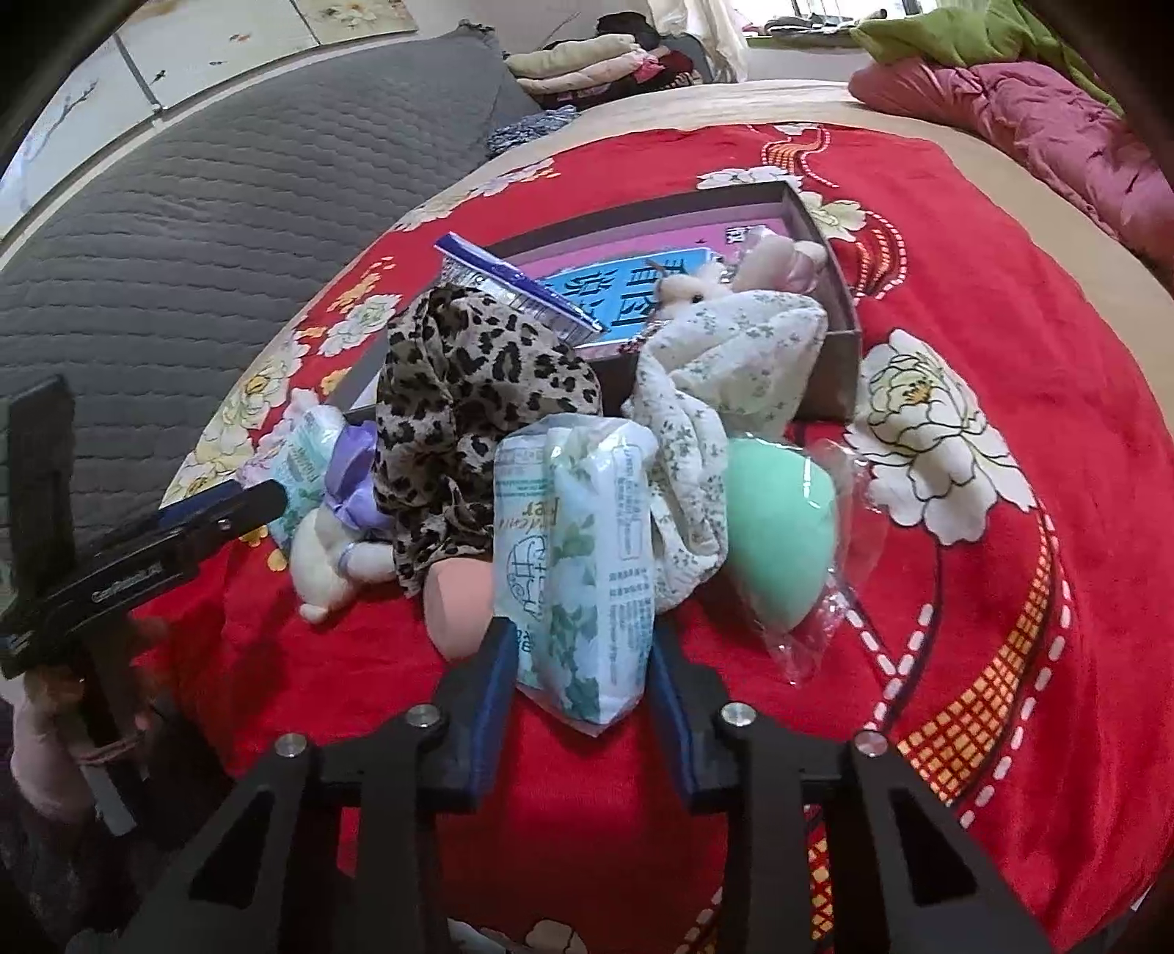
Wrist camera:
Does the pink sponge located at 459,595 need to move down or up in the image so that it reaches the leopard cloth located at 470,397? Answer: up
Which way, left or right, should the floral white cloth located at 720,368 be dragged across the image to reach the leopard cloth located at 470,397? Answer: left
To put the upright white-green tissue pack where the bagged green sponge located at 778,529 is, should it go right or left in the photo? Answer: right
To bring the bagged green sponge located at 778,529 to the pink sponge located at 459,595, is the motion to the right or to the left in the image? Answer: left
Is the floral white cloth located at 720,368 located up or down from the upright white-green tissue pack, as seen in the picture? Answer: up
